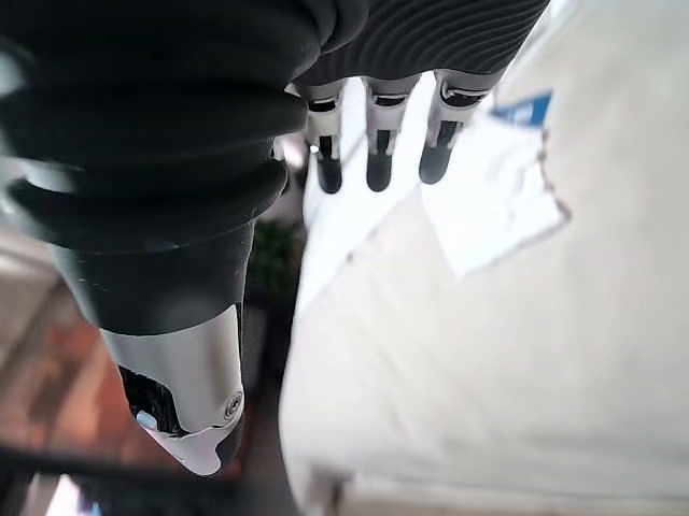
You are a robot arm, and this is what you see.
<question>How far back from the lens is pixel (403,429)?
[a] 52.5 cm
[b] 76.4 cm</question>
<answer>a</answer>
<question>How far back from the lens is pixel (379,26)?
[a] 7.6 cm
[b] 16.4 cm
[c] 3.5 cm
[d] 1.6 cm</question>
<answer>a</answer>
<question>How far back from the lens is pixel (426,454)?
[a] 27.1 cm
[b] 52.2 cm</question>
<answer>b</answer>
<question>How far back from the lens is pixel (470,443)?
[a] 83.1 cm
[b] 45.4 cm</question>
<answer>b</answer>
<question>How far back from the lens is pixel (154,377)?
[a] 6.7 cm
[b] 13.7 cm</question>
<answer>a</answer>
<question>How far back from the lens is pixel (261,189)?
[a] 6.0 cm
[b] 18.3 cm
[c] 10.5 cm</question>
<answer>a</answer>
